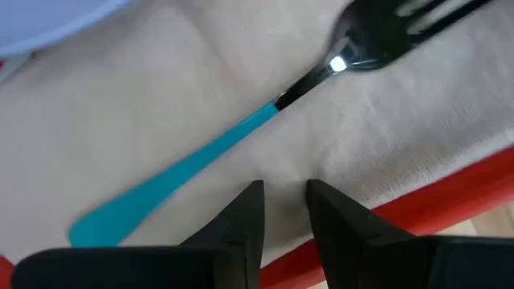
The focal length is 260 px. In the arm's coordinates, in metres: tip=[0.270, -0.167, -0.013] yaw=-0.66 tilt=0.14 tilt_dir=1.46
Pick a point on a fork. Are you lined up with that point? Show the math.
Fork: at (373, 36)
Going straight down, the gripper lands at: (287, 190)
Gap right in the image ≈ 0.024 m
Gap up in the image ≈ 0.058 m
Image right, in the arm's axes = (cos(yaw), sin(yaw)) = (cos(-0.66), sin(-0.66)) = (0.790, -0.613)
Image up, in the arm's axes = (-sin(yaw), cos(yaw)) = (0.613, 0.790)
Move = gap right * image right + gap up * image up = 0.024 * (0.790, -0.613) + 0.058 * (0.613, 0.790) = (0.055, 0.031) m
Goal = tip + move = (0.270, -0.167) + (0.055, 0.031) = (0.325, -0.136) m
Length of the move = sqrt(0.055^2 + 0.031^2) = 0.063 m
Lined up (within 0.02 m)? 0.063 >= 0.02, so no
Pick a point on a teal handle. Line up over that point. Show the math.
Teal handle: at (104, 227)
Going straight down, the gripper lands at: (287, 190)
Gap right in the image ≈ -0.073 m
Gap up in the image ≈ -0.012 m
Image right, in the arm's axes = (cos(yaw), sin(yaw)) = (cos(-0.66), sin(-0.66)) = (0.790, -0.613)
Image up, in the arm's axes = (-sin(yaw), cos(yaw)) = (0.613, 0.790)
Move = gap right * image right + gap up * image up = -0.073 * (0.790, -0.613) + (-0.012) * (0.613, 0.790) = (-0.065, 0.035) m
Goal = tip + move = (0.270, -0.167) + (-0.065, 0.035) = (0.205, -0.132) m
Length of the move = sqrt((-0.065)^2 + 0.035^2) = 0.074 m
Lined up to begin with (within 0.02 m)? 0.074 >= 0.02, so no
